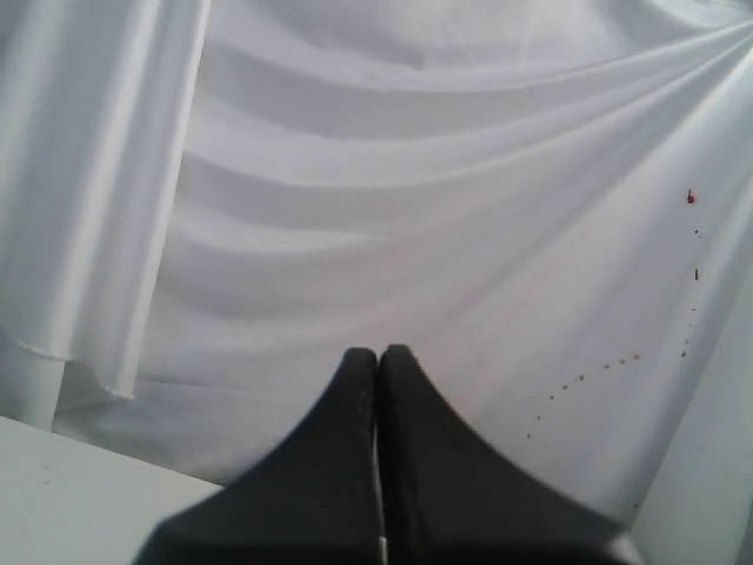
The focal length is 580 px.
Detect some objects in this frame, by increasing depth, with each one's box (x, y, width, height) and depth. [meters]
1. white curtain: [0, 0, 208, 427], 0.727 m
2. white curtain: [55, 0, 698, 521], 0.885 m

